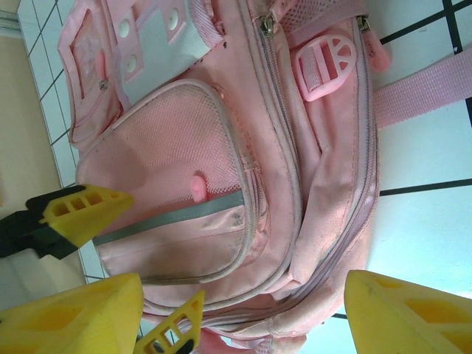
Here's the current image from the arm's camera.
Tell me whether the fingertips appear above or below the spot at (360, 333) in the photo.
above
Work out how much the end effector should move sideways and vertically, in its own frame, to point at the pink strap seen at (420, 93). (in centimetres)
right by 11.3 centimetres, up by 4.0 centimetres
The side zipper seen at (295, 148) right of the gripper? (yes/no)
yes
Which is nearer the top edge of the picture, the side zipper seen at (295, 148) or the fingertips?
the side zipper seen at (295, 148)
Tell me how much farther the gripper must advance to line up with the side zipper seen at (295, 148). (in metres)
0.112 metres
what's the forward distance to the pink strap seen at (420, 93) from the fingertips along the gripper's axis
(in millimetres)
118 millimetres
